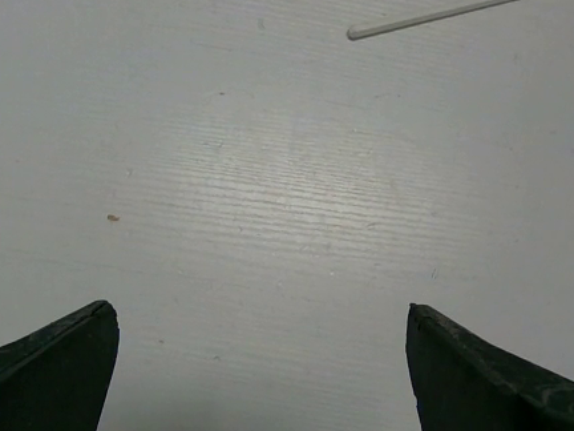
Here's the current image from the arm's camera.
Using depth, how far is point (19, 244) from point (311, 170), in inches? 7.1
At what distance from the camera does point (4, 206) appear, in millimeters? 309
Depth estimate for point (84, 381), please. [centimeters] 12.1
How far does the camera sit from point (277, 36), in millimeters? 337
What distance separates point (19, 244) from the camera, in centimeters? 30.6
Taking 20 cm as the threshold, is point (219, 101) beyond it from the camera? Yes.
